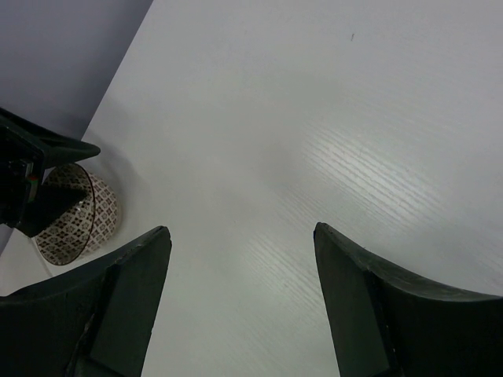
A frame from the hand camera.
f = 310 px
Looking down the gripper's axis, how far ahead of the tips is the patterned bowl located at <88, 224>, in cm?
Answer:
Approximately 11.0cm.
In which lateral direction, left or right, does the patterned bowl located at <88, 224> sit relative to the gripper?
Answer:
Left.
